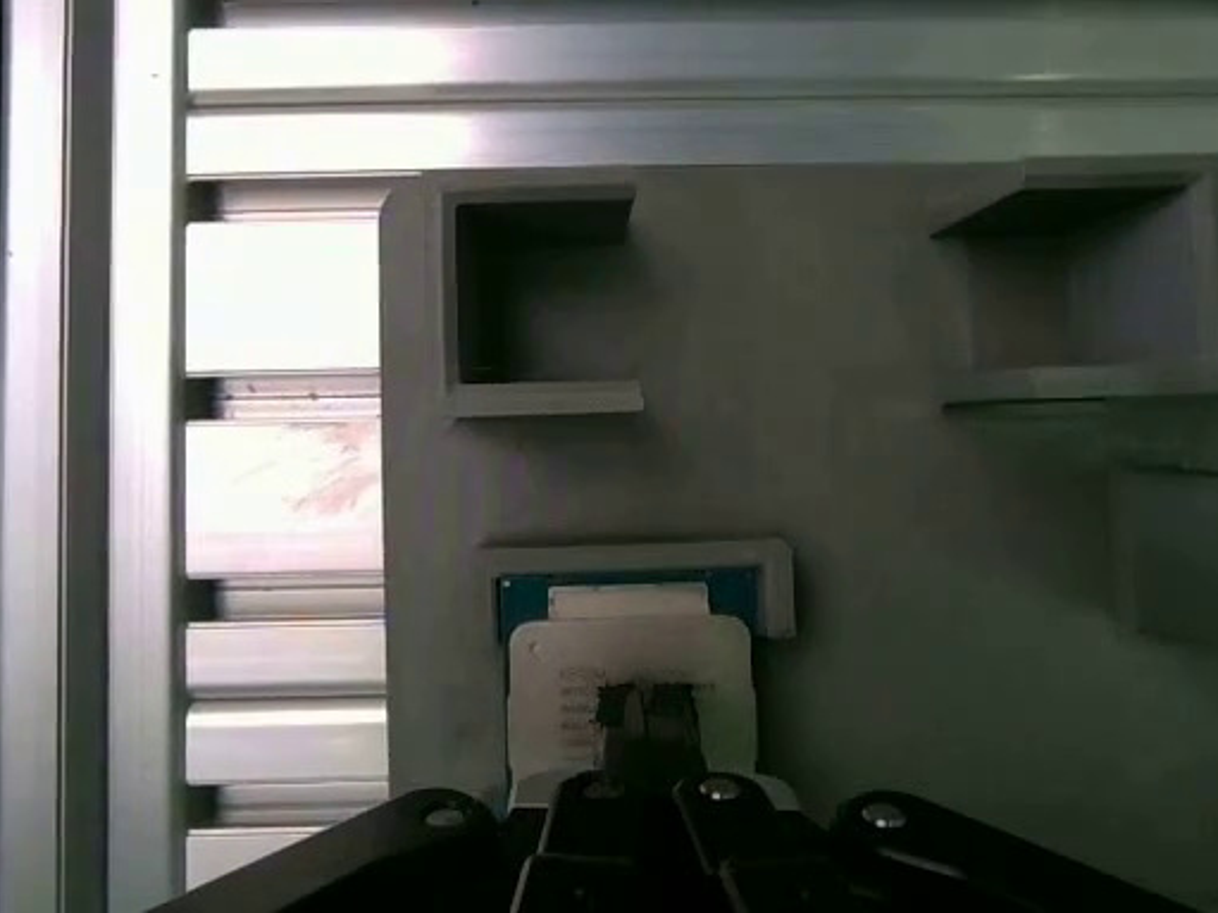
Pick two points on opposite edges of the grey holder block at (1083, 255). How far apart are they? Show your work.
Actual size: about 3.7 cm
Endpoints: (1079, 161), (1091, 397)
Size in pixels = sqrt((1091 - 1079)^2 + (397 - 161)^2) = 236 px
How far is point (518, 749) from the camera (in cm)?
16.2
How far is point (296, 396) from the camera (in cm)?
19.0
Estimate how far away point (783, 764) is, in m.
0.179
